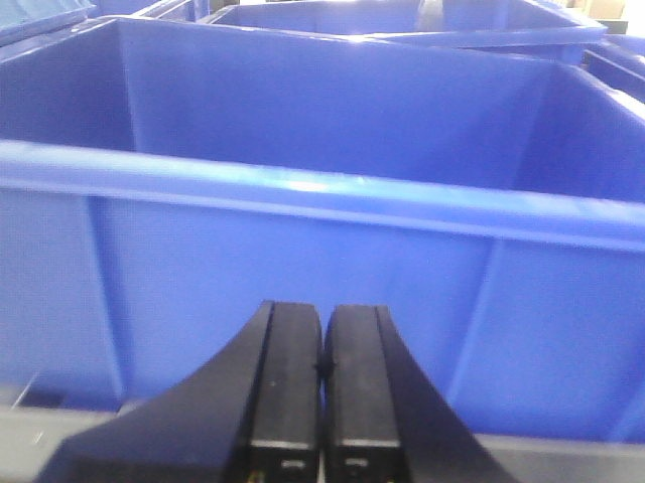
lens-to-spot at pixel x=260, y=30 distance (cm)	51
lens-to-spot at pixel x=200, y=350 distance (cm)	29
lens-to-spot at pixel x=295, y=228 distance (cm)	24
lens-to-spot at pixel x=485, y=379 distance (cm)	28
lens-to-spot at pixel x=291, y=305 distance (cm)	12
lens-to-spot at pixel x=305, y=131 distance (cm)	55
